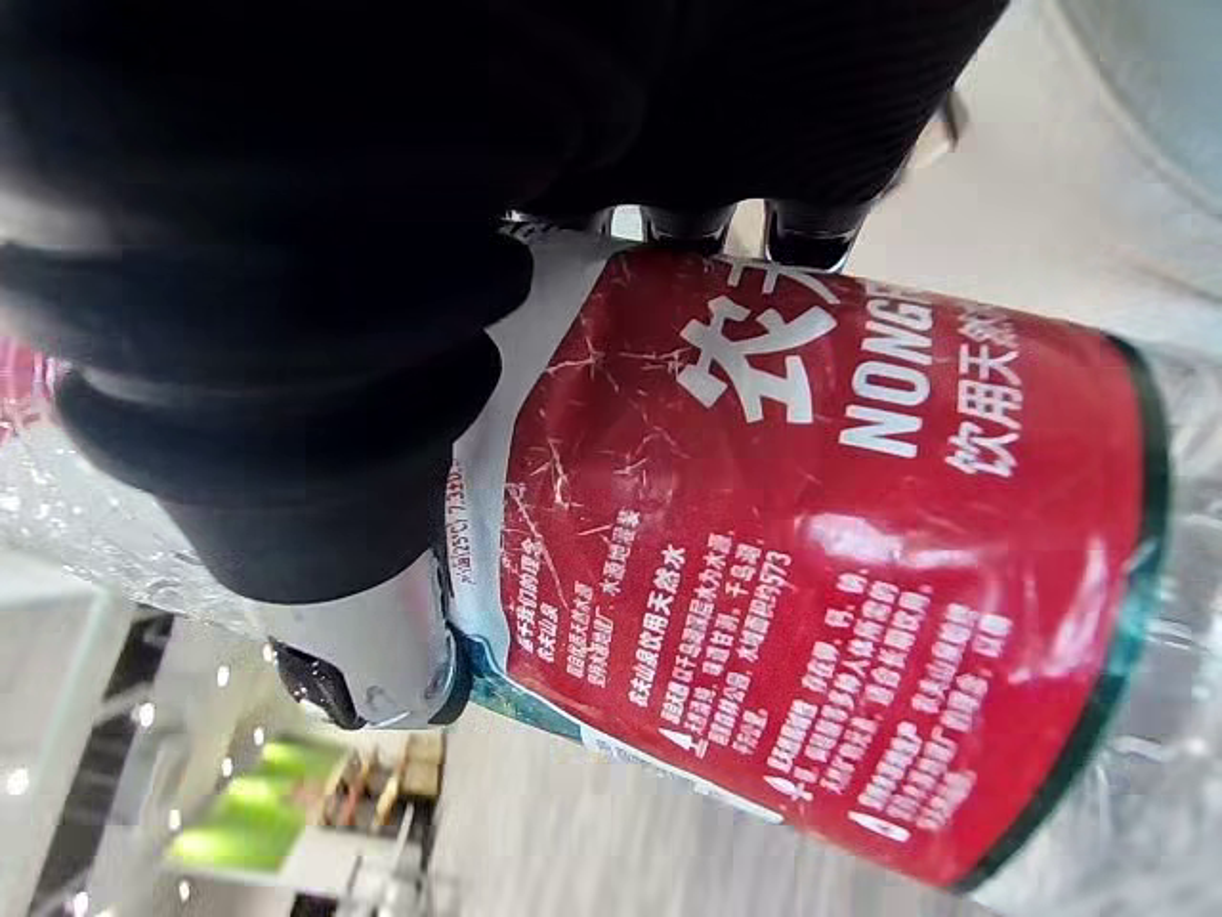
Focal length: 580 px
Give your best guess for how wide the red label at (825, 514) is. Tell me briefly.
That'd be about 7.4cm.
what is distance of the red label at (825, 514) to the camera
Tell me briefly.
6.7cm or so.
